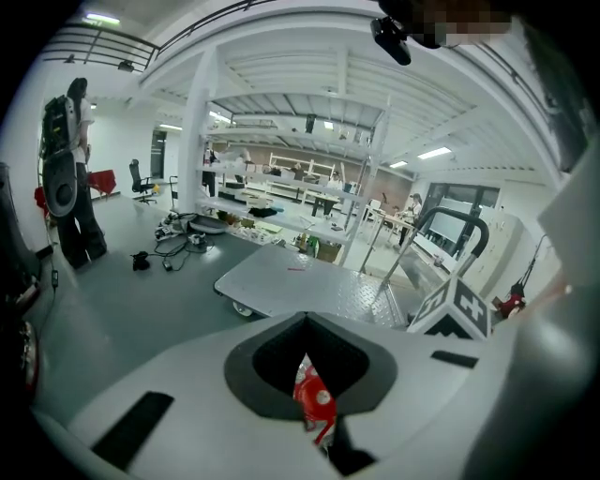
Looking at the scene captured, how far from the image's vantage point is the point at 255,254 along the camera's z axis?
1.014 meters

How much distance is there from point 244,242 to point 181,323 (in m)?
1.019

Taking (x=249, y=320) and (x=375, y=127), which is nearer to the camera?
(x=249, y=320)

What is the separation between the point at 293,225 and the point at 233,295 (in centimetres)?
89.5

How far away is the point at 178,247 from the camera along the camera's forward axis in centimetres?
110.4

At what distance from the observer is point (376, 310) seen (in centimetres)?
73.6

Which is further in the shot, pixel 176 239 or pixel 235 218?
pixel 235 218

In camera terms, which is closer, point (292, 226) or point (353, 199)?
point (353, 199)

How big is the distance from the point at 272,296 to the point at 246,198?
1.401 meters

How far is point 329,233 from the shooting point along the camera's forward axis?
4.545ft

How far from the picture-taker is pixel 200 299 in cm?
74.3

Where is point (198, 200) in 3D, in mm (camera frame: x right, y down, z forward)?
(-1341, -534, 1552)

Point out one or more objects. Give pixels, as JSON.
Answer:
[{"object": "handle", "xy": [483, 230]}]

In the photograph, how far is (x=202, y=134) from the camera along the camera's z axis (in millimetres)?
1220

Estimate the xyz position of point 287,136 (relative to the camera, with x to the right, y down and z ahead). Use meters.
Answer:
(-0.131, -0.930, 1.081)

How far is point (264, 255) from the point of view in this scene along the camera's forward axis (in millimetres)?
1025

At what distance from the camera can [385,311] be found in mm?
737

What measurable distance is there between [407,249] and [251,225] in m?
2.011
